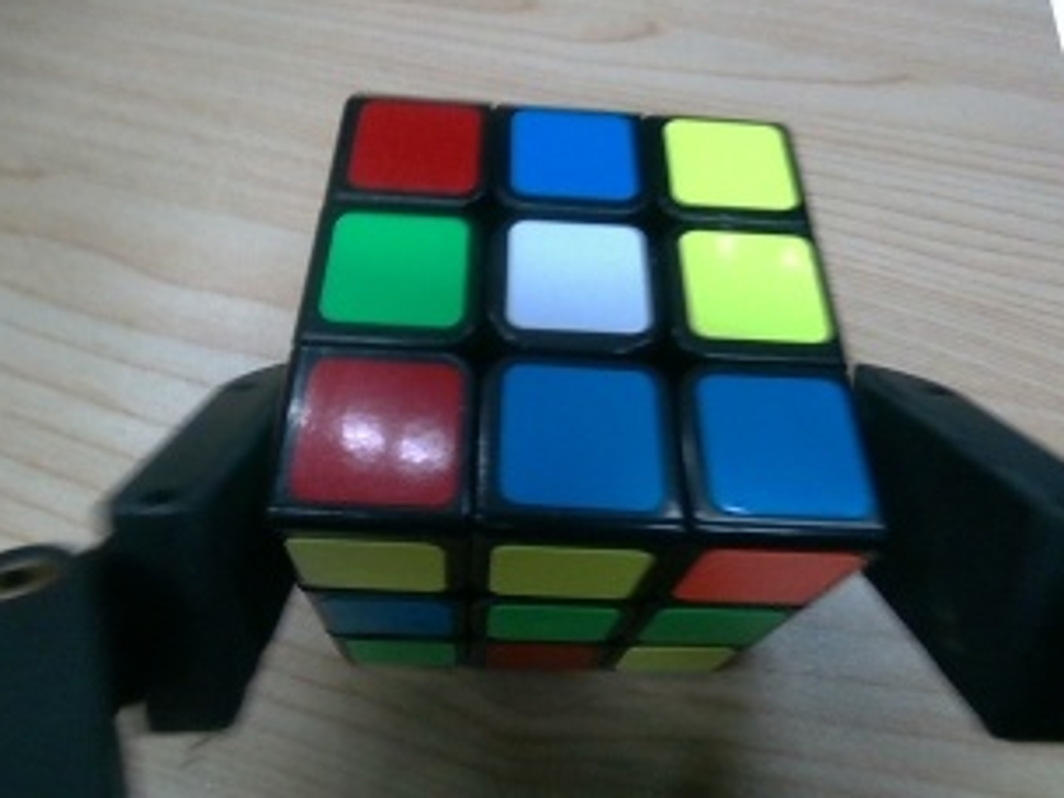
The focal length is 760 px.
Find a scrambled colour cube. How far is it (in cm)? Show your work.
Position in the image: (582, 362)
Edges: (292, 376), (848, 393)
Size in pixels = √((848 − 292)² + (393 − 376)²) = 556 px
Actual size ≈ 5.2 cm
Depth = focal length × actual size / size in pixels = 760 × 5.2 / 556 = 7.1 cm
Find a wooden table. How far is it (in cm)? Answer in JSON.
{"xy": [22, 274], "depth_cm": 14.7}
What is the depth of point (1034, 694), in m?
0.07
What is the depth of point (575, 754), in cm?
10.7
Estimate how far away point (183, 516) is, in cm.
6.1
